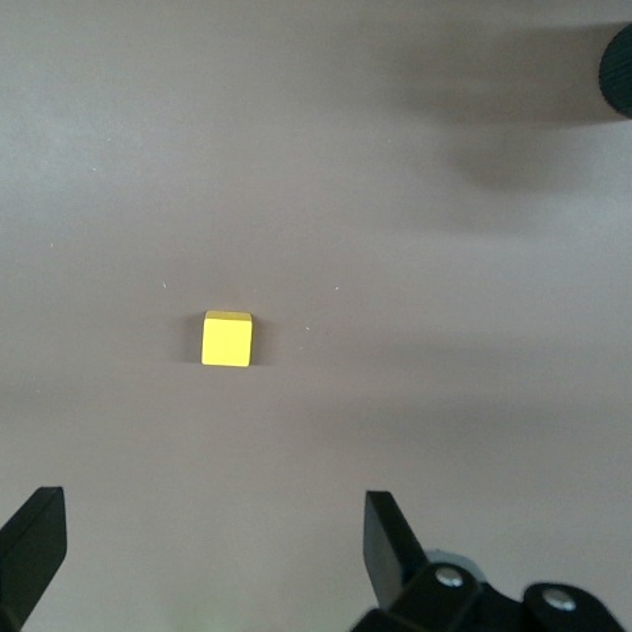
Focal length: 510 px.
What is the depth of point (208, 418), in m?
0.602
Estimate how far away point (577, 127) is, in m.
0.539
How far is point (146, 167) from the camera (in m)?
0.544
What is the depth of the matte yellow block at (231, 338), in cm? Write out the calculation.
True size: about 4.9 cm
Endpoints: (202, 337), (250, 340)
Size in pixels = sqrt((250 - 202)^2 + (340 - 337)^2) = 48 px
Depth = focal length * true size / size in pixels = 510 * 4.9 / 48 = 52.1 cm
